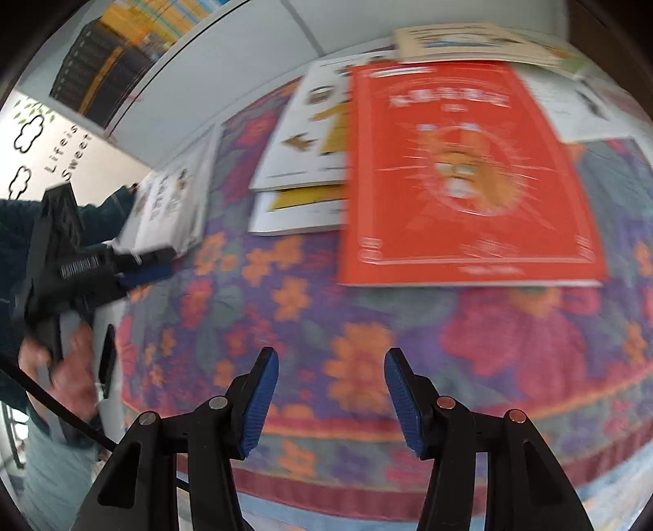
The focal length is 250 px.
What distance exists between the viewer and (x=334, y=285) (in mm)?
165

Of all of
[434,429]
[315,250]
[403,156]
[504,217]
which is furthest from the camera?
[315,250]

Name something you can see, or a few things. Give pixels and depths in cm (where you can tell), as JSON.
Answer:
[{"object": "cream book", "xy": [469, 41]}, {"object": "black phone", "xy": [106, 360]}, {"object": "red book", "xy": [465, 172], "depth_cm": 12.5}]

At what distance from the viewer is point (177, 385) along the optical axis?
0.685ft

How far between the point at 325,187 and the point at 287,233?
1.81 inches

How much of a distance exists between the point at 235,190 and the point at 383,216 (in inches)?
6.82

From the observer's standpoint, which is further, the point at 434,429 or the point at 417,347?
the point at 417,347

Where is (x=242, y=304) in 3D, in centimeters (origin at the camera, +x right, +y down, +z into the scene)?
(-6.9, 1.5, 19.5)

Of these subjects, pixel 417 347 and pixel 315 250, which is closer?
pixel 417 347

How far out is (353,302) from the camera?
15.7 cm

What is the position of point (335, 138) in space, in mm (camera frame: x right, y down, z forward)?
(6, -118, 180)

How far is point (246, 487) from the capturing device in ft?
0.499

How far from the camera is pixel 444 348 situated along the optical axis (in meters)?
0.127

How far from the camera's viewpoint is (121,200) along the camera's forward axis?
18.30 inches

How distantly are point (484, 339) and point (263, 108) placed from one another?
0.363m

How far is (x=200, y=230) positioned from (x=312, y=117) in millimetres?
164

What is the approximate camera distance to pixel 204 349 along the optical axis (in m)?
0.202

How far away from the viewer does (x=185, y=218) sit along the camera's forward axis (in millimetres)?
263
